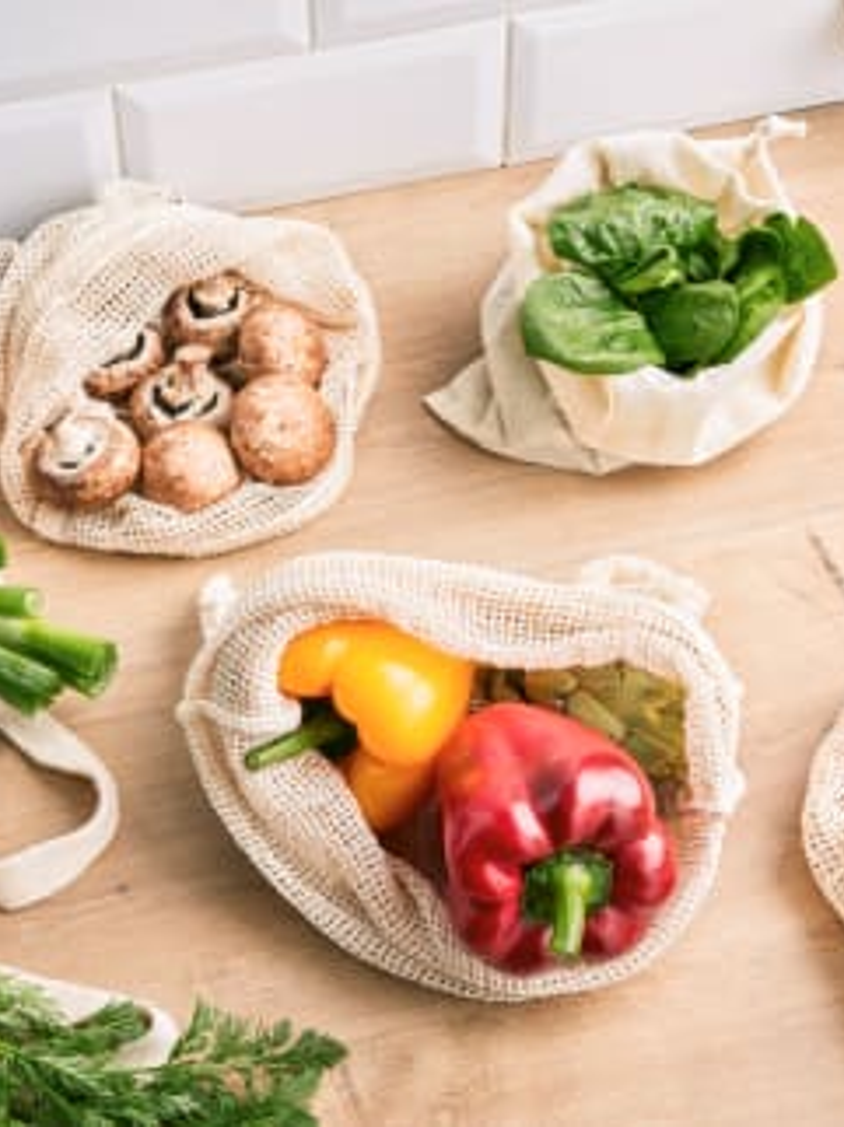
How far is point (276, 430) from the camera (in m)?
1.38
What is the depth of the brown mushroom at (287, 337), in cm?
140.9
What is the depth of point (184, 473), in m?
1.37
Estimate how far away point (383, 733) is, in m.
1.23
